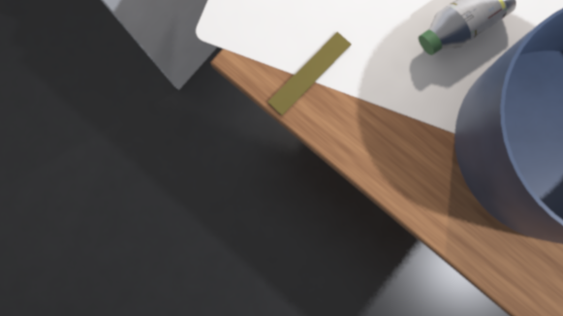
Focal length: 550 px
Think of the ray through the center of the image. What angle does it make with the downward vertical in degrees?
6
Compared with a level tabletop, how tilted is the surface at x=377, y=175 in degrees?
0
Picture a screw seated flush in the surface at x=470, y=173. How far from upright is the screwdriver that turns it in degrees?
87
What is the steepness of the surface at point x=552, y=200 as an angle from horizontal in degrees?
0
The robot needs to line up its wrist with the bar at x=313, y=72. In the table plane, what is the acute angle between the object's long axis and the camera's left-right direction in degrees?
46
